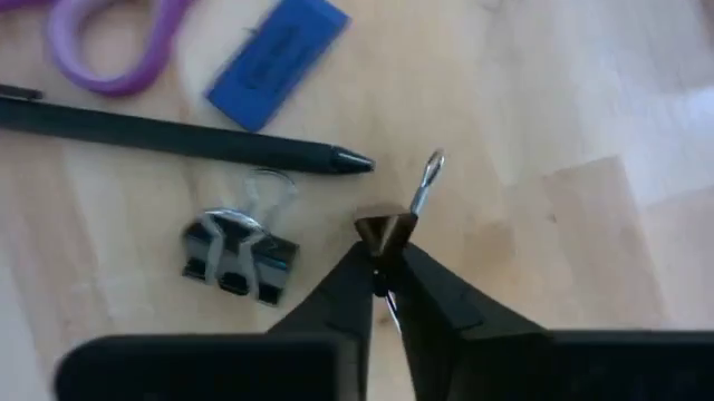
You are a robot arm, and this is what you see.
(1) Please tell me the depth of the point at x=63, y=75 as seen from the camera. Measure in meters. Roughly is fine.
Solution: 0.12 meters
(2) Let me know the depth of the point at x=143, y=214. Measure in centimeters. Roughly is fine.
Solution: 12 centimeters
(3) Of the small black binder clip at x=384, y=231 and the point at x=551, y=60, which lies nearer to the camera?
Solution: the small black binder clip at x=384, y=231
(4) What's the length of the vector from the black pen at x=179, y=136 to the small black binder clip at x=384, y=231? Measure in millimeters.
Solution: 70 millimeters
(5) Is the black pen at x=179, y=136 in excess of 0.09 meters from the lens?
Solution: yes
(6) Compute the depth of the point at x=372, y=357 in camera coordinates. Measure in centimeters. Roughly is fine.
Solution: 12 centimeters
